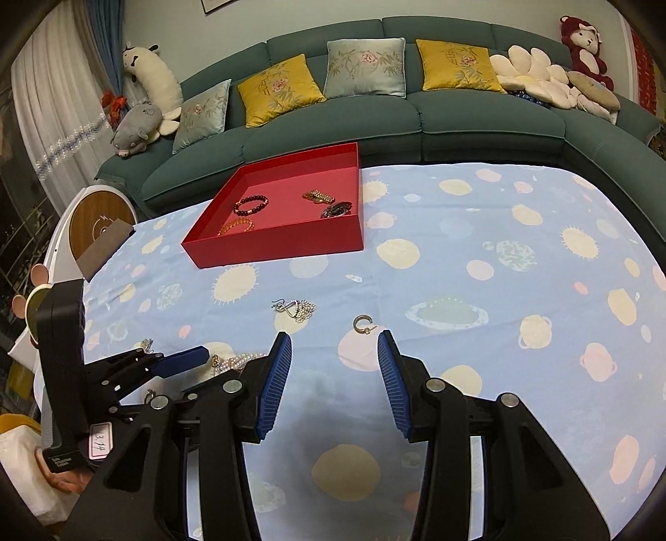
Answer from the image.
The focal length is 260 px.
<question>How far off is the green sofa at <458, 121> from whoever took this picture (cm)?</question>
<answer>I'd say 72.7 cm.</answer>
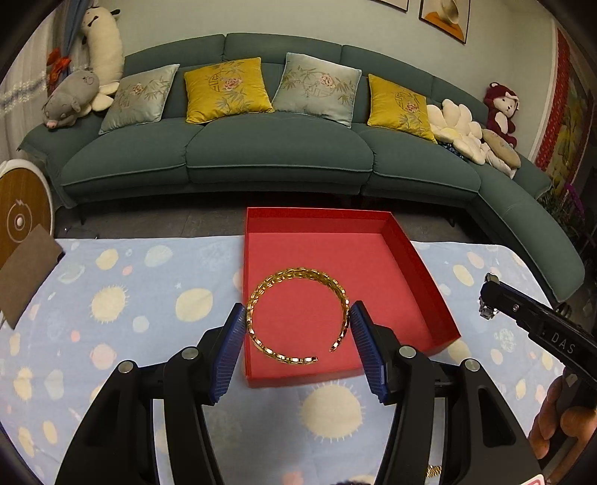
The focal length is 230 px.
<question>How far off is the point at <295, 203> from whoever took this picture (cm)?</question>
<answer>I'd say 112.3 cm.</answer>
